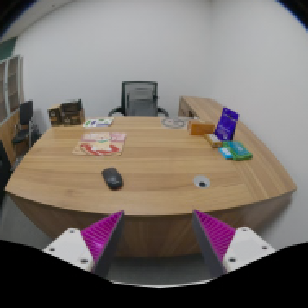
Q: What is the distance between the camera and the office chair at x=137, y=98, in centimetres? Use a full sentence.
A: The office chair at x=137, y=98 is at a depth of 148.2 centimetres.
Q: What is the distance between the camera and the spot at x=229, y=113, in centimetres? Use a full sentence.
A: The spot at x=229, y=113 is at a depth of 72.4 centimetres.
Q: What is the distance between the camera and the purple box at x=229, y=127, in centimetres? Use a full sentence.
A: The purple box at x=229, y=127 is at a depth of 74.2 centimetres.
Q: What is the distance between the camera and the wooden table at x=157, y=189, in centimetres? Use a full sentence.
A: The wooden table at x=157, y=189 is at a depth of 48.8 centimetres.
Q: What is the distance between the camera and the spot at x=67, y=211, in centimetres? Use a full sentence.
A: The spot at x=67, y=211 is at a depth of 39.1 centimetres.
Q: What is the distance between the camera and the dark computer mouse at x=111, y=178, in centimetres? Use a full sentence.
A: The dark computer mouse at x=111, y=178 is at a depth of 47.8 centimetres.
